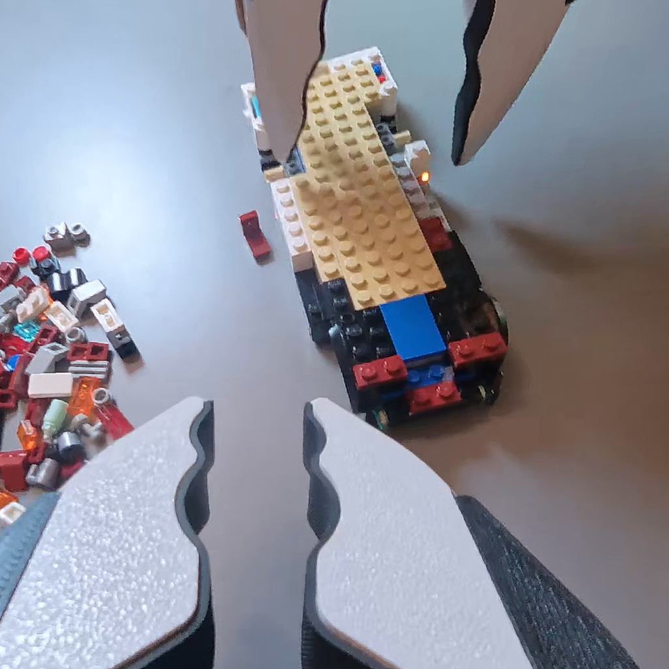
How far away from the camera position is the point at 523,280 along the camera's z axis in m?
0.222

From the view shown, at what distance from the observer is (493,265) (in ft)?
0.746

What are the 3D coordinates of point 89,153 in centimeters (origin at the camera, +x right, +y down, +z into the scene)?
(-12.9, -8.9, 28.1)

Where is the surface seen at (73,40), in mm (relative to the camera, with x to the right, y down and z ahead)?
(-160, -170, 340)

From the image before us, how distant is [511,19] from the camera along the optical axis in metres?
0.193

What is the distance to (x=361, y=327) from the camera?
0.188 m

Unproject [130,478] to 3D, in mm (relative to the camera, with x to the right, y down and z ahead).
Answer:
(-38, 27, 90)

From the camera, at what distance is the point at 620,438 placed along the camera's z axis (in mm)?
184

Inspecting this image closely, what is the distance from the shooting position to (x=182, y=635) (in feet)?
0.198

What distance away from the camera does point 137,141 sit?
0.284 metres

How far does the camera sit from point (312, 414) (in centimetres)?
11.9

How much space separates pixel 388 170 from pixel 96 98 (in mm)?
182

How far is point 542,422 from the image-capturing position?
0.188 meters
